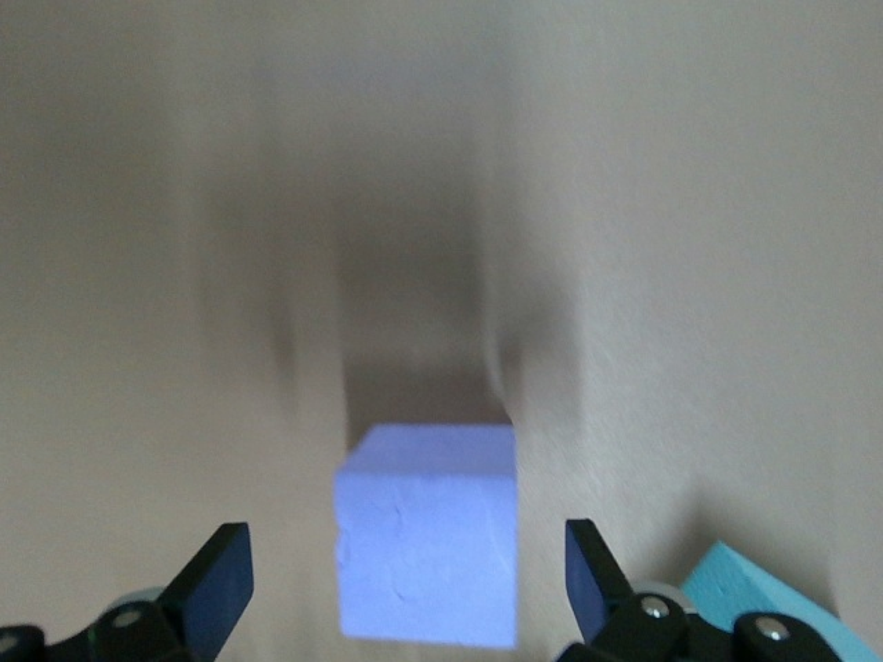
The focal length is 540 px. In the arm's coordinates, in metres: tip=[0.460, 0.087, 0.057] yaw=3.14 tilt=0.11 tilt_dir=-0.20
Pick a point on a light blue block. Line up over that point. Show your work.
Light blue block: pixel (424, 493)
Going straight down, the gripper lands at: (410, 525)
Gap right in the picture ≈ 0.005 m
Gap up in the picture ≈ 0.011 m
Picture right, in the arm's axes = (cos(yaw), sin(yaw)) = (cos(3.14), sin(3.14)) = (-1.000, 0.002)
Picture up, in the arm's axes = (-sin(yaw), cos(yaw)) = (-0.002, -1.000)
Move = gap right * picture right + gap up * picture up = 0.005 * (-1.000, 0.002) + 0.011 * (-0.002, -1.000) = (-0.005, -0.011) m
Target = tip + move = (0.460, 0.087) + (-0.005, -0.011) = (0.455, 0.076) m
Distance to move = sqrt((-0.005)^2 + (-0.011)^2) = 0.012 m
Lined up before moving (within 0.02 m)? 0.012 < 0.02, so yes
